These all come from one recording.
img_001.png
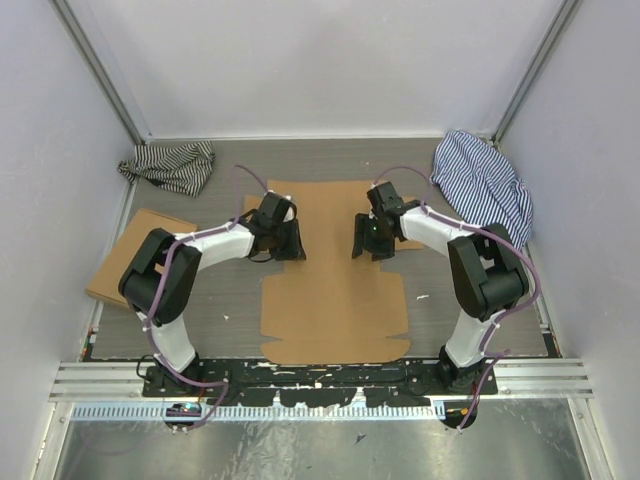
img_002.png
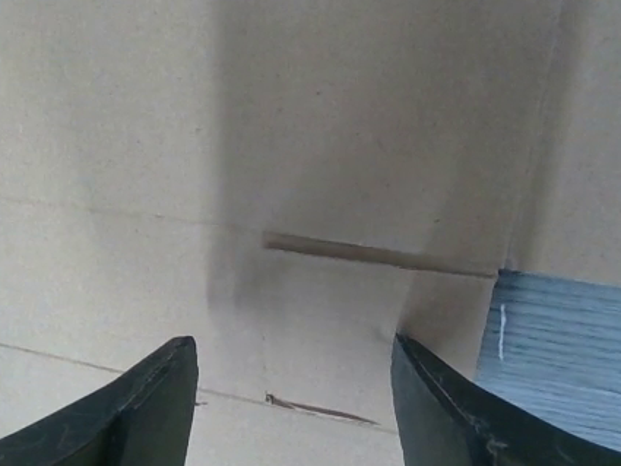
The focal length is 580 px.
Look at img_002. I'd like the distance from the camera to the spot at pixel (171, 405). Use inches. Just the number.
4.7

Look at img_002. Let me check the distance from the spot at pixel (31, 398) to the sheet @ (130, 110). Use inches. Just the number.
5.2

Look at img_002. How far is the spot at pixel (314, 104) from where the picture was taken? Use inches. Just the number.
4.9

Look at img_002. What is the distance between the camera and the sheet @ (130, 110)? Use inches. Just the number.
5.4

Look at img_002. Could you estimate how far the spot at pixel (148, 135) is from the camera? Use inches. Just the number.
5.5

